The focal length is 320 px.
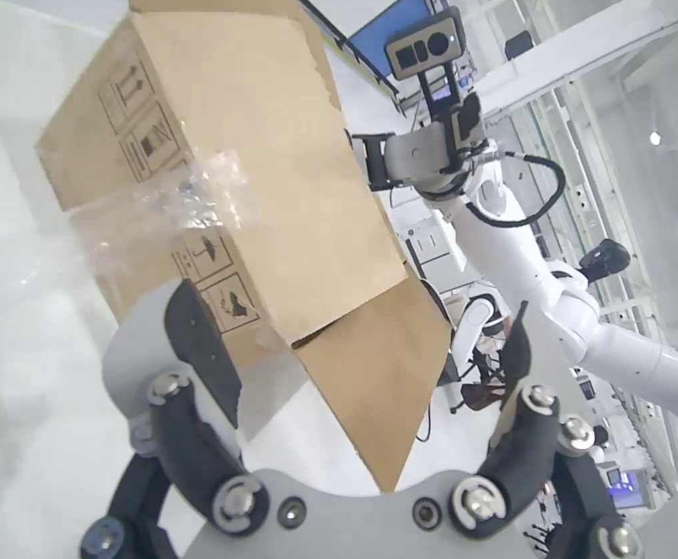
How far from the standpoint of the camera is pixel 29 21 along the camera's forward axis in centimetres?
29.6

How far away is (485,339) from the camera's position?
2.337m

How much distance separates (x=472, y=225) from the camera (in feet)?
1.283

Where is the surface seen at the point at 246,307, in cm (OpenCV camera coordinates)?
(-5.7, 1.7, 19.9)

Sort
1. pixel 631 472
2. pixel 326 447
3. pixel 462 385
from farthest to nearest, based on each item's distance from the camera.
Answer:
pixel 631 472, pixel 462 385, pixel 326 447

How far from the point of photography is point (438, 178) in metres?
0.291

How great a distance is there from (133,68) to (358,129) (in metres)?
3.478

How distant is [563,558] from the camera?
59 millimetres

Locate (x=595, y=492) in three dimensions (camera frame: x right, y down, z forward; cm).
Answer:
(5.9, 4.9, 6.5)

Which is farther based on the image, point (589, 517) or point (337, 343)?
point (337, 343)

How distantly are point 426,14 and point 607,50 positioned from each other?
2.606m

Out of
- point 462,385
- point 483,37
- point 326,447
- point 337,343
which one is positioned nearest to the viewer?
point 337,343

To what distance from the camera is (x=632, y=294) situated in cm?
566.3

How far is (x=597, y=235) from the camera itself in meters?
5.575

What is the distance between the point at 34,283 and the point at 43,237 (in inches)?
1.55

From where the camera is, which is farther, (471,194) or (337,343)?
(471,194)

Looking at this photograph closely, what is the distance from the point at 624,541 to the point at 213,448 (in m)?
0.089

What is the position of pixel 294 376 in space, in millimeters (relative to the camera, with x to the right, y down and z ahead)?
(-60, 132, 435)

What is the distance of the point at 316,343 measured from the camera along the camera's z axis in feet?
0.735

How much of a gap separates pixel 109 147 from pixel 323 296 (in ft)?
0.592

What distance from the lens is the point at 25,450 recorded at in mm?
205

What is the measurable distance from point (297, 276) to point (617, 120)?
23.893 feet

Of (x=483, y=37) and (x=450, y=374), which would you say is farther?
(x=483, y=37)
